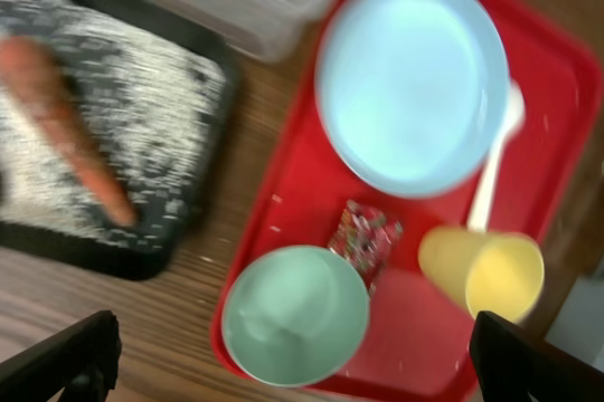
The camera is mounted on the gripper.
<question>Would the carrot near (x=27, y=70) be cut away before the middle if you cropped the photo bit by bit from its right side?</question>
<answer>No.</answer>
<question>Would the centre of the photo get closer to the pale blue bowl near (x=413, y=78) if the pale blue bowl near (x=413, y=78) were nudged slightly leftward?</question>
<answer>Yes.</answer>
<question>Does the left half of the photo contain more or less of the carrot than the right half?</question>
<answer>More.</answer>
